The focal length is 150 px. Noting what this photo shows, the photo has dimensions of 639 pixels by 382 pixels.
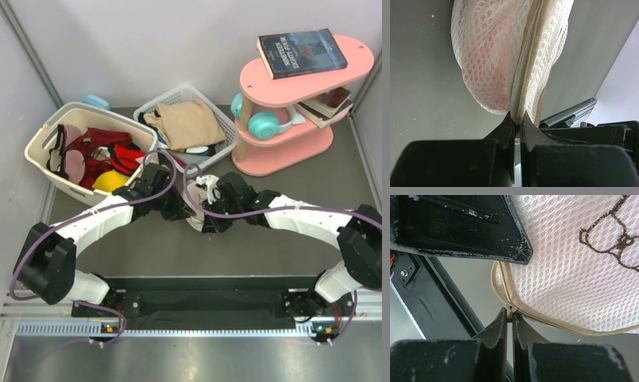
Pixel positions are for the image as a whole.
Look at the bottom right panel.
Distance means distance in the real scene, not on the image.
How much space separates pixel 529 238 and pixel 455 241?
50mm

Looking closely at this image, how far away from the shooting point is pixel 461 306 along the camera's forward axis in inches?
11.28

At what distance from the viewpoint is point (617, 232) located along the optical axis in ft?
0.333

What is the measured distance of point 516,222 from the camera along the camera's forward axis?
0.309 ft

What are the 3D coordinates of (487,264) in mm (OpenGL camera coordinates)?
(-42, 39, -242)

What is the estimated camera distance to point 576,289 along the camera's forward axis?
4.71 inches

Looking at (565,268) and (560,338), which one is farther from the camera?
(560,338)

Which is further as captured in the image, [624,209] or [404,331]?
[404,331]

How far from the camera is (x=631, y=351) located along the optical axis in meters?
0.177

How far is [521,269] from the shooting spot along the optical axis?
0.113m

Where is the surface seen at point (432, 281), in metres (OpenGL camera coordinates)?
(-0.165, 0.015, -0.303)

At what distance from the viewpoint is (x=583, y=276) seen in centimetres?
11.6

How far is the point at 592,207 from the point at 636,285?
2.71 inches

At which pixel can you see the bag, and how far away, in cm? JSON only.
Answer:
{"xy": [573, 269], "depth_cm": 11.3}

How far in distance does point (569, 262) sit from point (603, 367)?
0.299 ft

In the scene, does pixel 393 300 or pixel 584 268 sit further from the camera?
pixel 393 300

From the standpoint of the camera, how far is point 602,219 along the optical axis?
0.100 metres

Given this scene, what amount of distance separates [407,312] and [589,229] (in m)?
0.404
